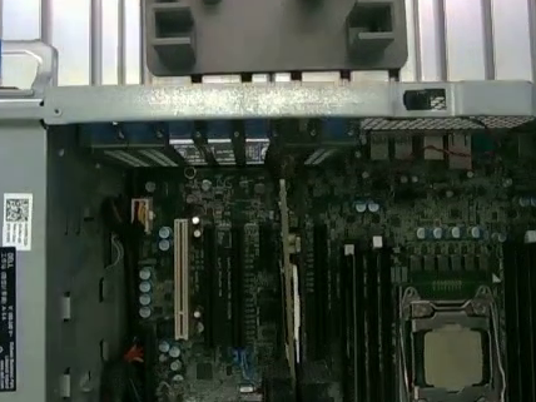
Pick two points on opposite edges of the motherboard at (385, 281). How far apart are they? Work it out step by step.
True size ≈ 29.4 cm
Edges: (135, 281), (527, 281)
Size in the image = 527 - 135 = 392 px
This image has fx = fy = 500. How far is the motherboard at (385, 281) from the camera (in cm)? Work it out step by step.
Depth = focal length × true size / size in the image = 500 × 29.4 / 392 = 37.5 cm
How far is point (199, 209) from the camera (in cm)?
37.1
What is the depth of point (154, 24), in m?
0.356
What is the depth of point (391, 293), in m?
0.369
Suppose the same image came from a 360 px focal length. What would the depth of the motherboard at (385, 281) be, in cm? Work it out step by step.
Depth = focal length × true size / size in the image = 360 × 29.4 / 392 = 27.0 cm
